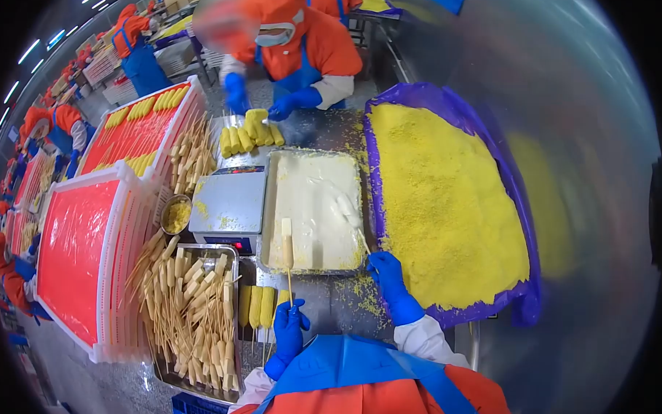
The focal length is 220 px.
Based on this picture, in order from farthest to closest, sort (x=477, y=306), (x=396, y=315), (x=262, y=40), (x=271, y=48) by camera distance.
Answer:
(x=271, y=48), (x=477, y=306), (x=262, y=40), (x=396, y=315)

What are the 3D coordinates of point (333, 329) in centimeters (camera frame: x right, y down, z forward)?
(0.7, 35.0, 57.5)

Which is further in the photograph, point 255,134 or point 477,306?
point 255,134

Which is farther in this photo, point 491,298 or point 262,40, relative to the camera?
point 491,298

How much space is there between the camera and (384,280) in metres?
0.478

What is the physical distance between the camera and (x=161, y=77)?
1.603 m

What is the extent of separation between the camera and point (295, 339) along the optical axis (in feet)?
1.311

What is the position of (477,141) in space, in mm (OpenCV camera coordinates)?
(680, -310, 849)

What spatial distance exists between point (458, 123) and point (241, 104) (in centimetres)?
96.1

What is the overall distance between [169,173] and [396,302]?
84.4cm

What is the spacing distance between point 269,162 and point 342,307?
0.487 meters

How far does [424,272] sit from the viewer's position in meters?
0.588

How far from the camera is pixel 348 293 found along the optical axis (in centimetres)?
62.4

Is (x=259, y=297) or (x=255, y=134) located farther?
(x=255, y=134)

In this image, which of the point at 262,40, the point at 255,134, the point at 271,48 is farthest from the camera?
the point at 255,134

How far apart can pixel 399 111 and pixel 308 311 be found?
2.580 ft

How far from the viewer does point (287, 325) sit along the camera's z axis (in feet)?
1.346

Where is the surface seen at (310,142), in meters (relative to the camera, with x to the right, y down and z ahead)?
(-0.078, -0.252, 0.843)

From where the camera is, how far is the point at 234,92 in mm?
660

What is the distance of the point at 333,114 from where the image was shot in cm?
89.8

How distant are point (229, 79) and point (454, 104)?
1.010m

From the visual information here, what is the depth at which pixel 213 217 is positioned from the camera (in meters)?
0.570

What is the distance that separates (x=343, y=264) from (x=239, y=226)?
0.978 ft
